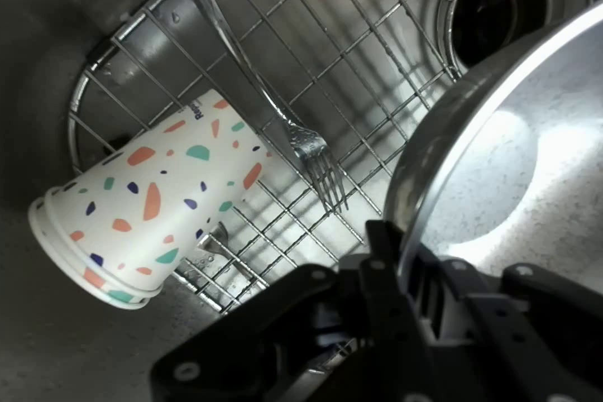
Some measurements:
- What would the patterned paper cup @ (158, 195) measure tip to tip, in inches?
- Roughly 5 in.
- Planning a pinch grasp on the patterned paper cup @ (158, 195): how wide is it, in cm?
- Roughly 7 cm.
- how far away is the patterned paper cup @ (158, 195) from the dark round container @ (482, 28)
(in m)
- Roughly 0.24 m.
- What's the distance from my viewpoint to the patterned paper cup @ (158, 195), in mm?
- Roughly 217 mm.
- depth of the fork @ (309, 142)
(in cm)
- Roughly 30 cm.
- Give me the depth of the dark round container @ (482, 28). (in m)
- Roughly 0.28 m.
